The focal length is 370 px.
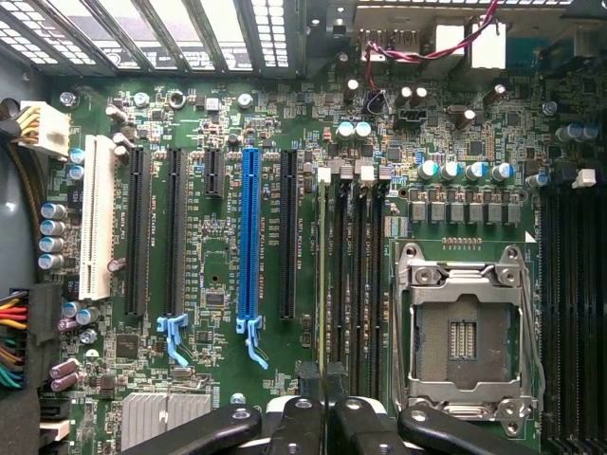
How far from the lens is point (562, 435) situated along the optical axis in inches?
7.86

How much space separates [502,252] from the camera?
0.207 m

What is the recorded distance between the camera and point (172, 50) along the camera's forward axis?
0.185 meters

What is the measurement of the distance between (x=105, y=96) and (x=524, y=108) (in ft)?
0.786

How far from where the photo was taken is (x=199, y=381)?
20.4 centimetres

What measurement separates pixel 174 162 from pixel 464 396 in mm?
201

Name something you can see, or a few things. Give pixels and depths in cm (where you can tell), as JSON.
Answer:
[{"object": "CPU socket", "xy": [465, 328], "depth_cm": 20.3}, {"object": "ram", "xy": [321, 276]}]

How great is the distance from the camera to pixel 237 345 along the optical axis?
206mm

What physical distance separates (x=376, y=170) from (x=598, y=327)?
0.150m

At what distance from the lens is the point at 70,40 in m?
0.177

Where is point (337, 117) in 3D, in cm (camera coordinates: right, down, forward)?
(1.9, -6.5, 21.1)

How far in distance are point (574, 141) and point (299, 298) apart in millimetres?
179

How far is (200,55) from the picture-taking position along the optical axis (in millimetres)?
192

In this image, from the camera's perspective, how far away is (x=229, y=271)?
0.681 feet

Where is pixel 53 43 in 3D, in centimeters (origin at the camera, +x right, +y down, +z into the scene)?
(-12.1, -9.2, 17.9)
